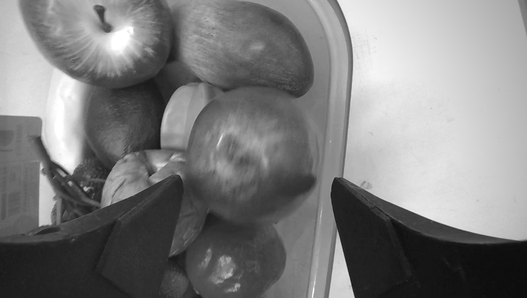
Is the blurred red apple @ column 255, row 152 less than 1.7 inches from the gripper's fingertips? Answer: Yes.
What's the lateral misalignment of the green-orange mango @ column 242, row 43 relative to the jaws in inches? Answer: 0.3 inches left, more or less.
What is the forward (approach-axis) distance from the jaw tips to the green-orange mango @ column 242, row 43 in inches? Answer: It's 3.0 inches.
